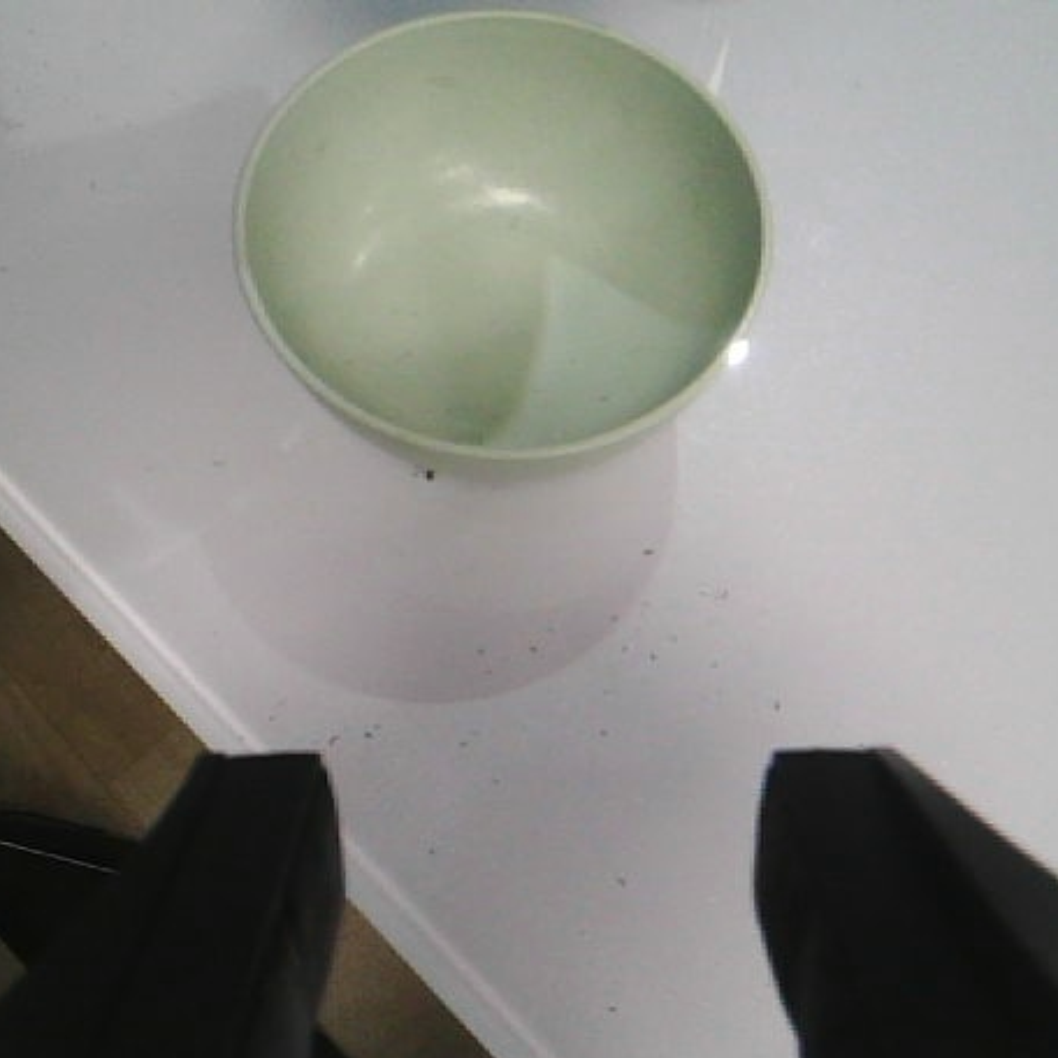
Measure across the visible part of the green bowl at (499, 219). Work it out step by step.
Actual span ≈ 12.8 cm
Opposite edges: (237, 234), (764, 234)
Apparent span = 764 - 237 = 527 px
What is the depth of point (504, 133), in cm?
32.6
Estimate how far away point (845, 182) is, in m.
0.37
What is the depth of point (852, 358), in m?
0.34
